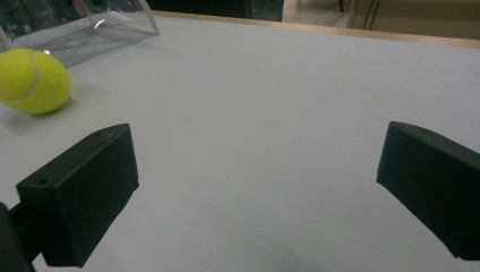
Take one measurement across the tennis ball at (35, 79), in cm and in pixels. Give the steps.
Real size ≈ 6.2 cm
Edges: (35, 51), (35, 113)
Apparent size = 113 - 51 = 62 px
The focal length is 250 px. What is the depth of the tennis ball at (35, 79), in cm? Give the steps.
Distance from the camera = focal length · real size / apparent size = 250 · 6.2 / 62 = 25.0 cm
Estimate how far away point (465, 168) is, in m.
0.06
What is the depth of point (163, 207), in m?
0.17
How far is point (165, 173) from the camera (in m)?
0.19
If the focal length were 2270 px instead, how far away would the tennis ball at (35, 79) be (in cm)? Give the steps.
Distance from the camera = focal length · real size / apparent size = 2270 · 6.2 / 62 = 227.0 cm
